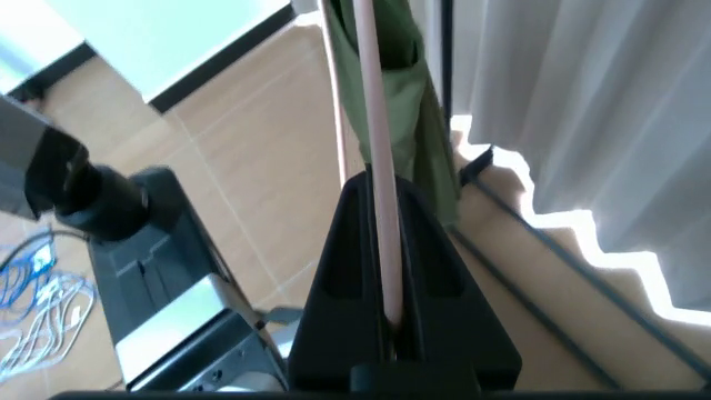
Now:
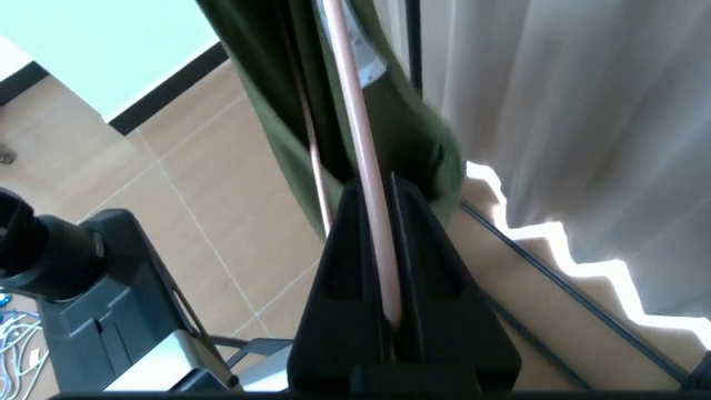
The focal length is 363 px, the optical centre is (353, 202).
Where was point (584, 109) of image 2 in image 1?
[618, 91]
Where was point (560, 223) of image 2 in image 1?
[589, 211]
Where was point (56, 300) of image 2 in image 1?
[105, 241]
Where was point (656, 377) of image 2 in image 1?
[678, 373]
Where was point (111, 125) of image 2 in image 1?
[150, 104]
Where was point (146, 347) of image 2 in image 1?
[183, 287]
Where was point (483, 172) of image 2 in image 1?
[511, 159]
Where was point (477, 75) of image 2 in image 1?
[508, 57]
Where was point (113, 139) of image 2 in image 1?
[151, 119]
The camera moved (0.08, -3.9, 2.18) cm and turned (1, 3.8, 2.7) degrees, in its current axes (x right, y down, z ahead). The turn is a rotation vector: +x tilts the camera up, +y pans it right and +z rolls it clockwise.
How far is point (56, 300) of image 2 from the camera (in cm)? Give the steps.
In image 1: (105, 241)
Lens distortion: small
Corrected for the turn = (105, 241) rotated by (-1, -3.8, -2.7) degrees = (70, 262)
Parallax in y = 262 - 300 = -38 px
Pixels from centre = 262 - 202 = 60 px
Depth = (focal length · move down - pixels from centre · move ahead) / parallax = (363 · (-3.9) - 60 · 2.18) / (-38) = (-1415.7 - 130.8) / (-38) = -1546.5 / (-38) = 40.7 cm
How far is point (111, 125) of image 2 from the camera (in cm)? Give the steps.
In image 1: (150, 104)
Lens distortion: small
Corrected for the turn = (150, 104) rotated by (-1, -3.8, -2.7) degrees = (114, 117)
Parallax in y = 117 - 125 = -8 px, too small to triangulate
Estimated depth ≈ 154.4 cm
